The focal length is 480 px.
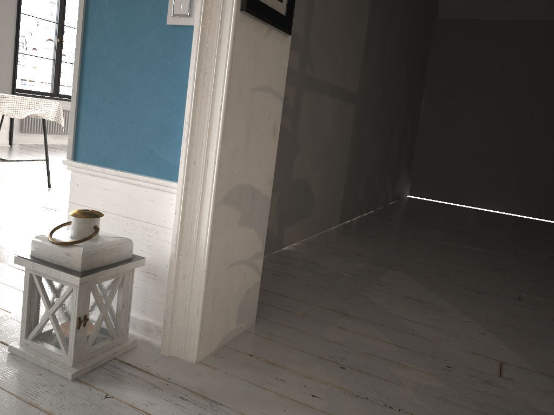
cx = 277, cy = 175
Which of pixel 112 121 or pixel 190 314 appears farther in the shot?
pixel 112 121

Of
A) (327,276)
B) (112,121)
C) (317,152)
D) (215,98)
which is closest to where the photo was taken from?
(215,98)

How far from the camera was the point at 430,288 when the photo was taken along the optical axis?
2783 mm

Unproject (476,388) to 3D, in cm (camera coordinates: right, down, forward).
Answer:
(71, 76, 170)

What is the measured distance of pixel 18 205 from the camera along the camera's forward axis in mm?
3525

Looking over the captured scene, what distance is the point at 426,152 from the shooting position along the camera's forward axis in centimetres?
708

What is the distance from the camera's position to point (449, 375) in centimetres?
177

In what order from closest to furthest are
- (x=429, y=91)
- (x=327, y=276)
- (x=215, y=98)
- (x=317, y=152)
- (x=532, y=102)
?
1. (x=215, y=98)
2. (x=327, y=276)
3. (x=317, y=152)
4. (x=532, y=102)
5. (x=429, y=91)

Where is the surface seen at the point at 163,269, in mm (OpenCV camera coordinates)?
(-402, 338, 1700)

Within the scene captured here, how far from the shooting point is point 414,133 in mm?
6793

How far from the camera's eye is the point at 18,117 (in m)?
3.96

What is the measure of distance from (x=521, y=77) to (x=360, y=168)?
3.37 metres

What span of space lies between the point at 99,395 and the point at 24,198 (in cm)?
288

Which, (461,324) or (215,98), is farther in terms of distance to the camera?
(461,324)

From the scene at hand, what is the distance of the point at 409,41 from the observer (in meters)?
5.61

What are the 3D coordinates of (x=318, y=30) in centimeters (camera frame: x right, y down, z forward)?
(28, -96, 319)

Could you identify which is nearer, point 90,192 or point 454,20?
point 90,192

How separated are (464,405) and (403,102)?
15.3 ft

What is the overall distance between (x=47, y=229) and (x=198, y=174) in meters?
1.88

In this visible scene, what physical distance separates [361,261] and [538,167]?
446cm

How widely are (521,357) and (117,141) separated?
1.86 m

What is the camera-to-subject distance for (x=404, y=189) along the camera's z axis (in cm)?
685

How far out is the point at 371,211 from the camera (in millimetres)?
5307
